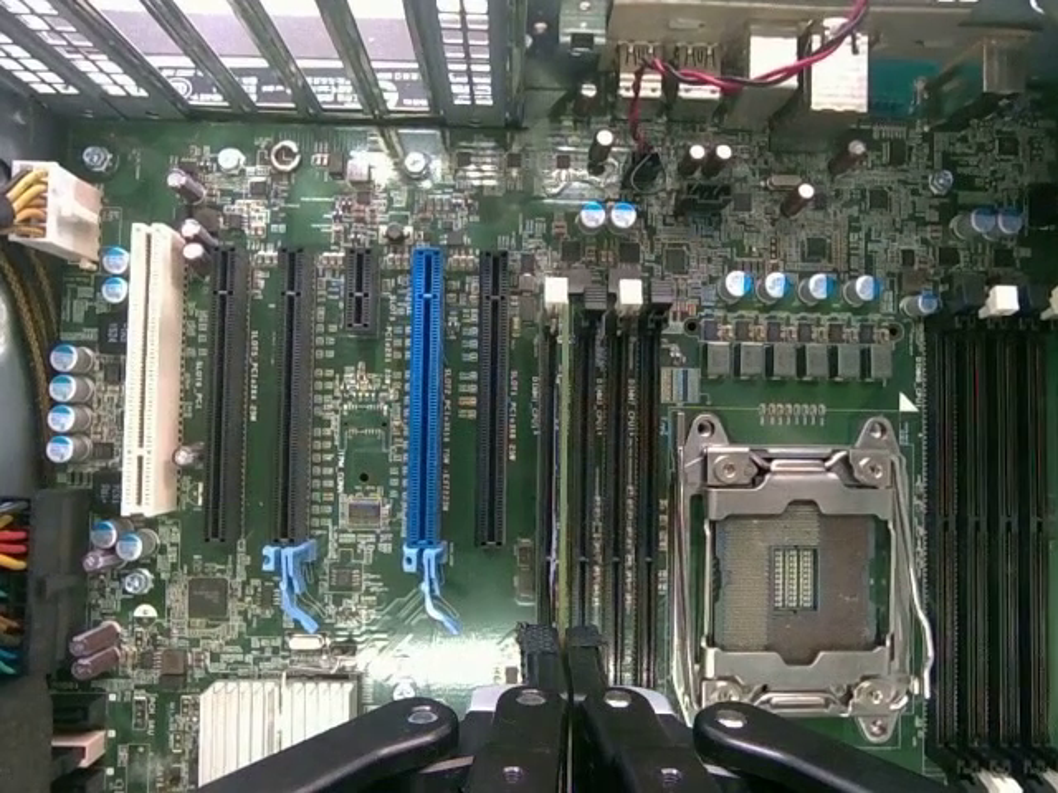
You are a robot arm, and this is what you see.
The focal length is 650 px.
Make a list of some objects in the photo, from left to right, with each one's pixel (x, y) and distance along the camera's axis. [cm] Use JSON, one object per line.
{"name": "cylindrical capacitor", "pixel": [61, 418], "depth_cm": 19.2}
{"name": "cylindrical capacitor", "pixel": [63, 389], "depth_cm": 19.3}
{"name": "cylindrical capacitor", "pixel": [66, 357], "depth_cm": 19.3}
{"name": "cylindrical capacitor", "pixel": [88, 668], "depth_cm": 18.8}
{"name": "cylindrical capacitor", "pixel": [106, 635], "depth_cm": 19.4}
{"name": "cylindrical capacitor", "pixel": [136, 546], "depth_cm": 19.2}
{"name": "white PCI slot", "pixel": [156, 280], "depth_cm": 19.0}
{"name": "black PCI slot", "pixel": [228, 319], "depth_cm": 19.6}
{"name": "black PCI slot", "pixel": [295, 354], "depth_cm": 20.1}
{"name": "blue PCI slot", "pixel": [424, 550], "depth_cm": 19.3}
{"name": "black PCI slot", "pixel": [493, 331], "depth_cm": 20.3}
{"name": "cylindrical capacitor", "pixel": [590, 218], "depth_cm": 20.1}
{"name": "cylindrical capacitor", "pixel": [622, 217], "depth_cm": 20.0}
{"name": "cylindrical capacitor", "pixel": [691, 161], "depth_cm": 19.9}
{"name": "cylindrical capacitor", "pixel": [733, 286], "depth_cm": 20.2}
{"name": "cylindrical capacitor", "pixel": [771, 288], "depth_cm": 20.2}
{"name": "cylindrical capacitor", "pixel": [799, 197], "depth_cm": 20.0}
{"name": "cylindrical capacitor", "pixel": [814, 289], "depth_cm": 20.2}
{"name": "cylindrical capacitor", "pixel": [853, 152], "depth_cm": 20.0}
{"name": "cylindrical capacitor", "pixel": [863, 289], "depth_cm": 20.2}

